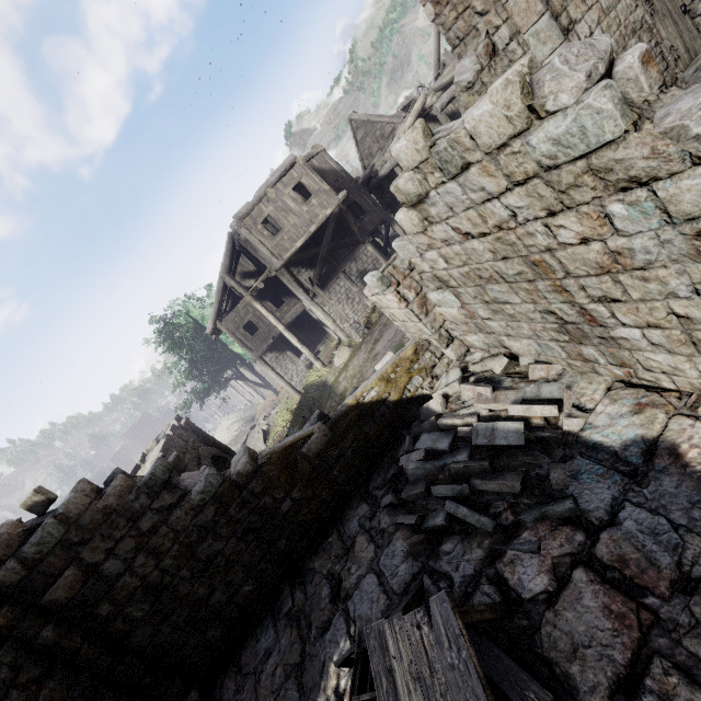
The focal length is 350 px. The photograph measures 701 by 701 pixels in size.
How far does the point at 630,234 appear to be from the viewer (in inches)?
120

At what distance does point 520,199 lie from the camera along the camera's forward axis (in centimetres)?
355

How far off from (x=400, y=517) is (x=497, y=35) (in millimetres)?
9796

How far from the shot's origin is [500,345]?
6.59m

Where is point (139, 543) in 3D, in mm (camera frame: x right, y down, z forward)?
(-3835, 3516, 6375)

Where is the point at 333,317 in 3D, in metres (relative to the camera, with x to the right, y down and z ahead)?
(-1.02, -2.01, 21.08)

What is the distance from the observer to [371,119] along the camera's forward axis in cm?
2236

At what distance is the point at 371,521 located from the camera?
661 cm

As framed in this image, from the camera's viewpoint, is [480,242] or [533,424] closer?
[480,242]

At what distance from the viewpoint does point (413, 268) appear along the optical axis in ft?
23.6

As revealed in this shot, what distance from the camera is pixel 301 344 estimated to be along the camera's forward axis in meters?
20.9

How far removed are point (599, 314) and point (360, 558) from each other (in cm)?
536

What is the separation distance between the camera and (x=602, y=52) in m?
2.48

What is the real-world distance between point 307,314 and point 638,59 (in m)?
23.6

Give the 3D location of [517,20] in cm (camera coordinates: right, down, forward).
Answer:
(340, -672, 713)

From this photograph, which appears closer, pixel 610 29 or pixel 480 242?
pixel 480 242

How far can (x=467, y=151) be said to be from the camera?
3529 mm

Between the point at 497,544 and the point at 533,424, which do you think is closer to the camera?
the point at 497,544

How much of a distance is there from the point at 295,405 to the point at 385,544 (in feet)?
60.0

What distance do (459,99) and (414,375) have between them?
6.25 metres

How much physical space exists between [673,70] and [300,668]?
1566 cm

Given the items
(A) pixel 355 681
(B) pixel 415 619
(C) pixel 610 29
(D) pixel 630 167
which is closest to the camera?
(D) pixel 630 167

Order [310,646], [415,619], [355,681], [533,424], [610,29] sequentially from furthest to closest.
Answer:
[610,29] → [310,646] → [533,424] → [355,681] → [415,619]
